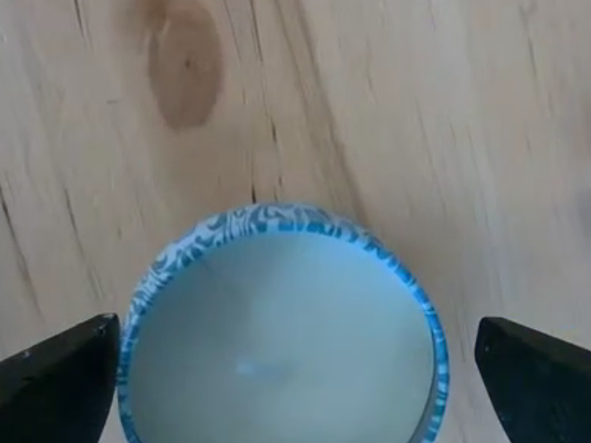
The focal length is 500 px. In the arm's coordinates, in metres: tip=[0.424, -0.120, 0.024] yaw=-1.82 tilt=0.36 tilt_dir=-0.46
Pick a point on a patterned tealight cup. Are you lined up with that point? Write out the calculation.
Patterned tealight cup: pixel (285, 373)
Where the gripper would land: (301, 348)
Gap right in the image ≈ -0.005 m
Gap up in the image ≈ -0.002 m
Image right, in the arm's axes = (cos(yaw), sin(yaw)) = (cos(-1.82), sin(-1.82)) = (-0.247, -0.969)
Image up, in the arm's axes = (-sin(yaw), cos(yaw)) = (0.969, -0.247)
Move = gap right × image right + gap up × image up = -0.005 × (-0.247, -0.969) + (-0.002) × (0.969, -0.247) = (-0.001, 0.005) m
Target = tip + move = (0.424, -0.120) + (-0.001, 0.005) = (0.423, -0.115) m
Distance to move = √((-0.001)² + 0.005²) = 0.005 m
Lined up (within 0.02 m)? 0.005 < 0.02, so yes
